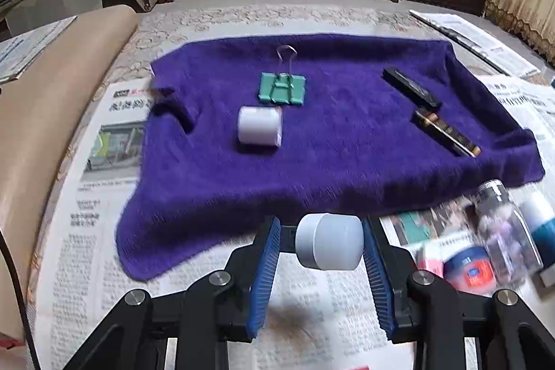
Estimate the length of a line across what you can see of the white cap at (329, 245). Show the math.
Actual span ≈ 2.3 cm
Edges: (329, 213), (329, 270)
Span in the image = 270 - 213 = 57 px
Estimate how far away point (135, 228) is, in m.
0.14
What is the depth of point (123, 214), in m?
0.15
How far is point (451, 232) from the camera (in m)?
0.20
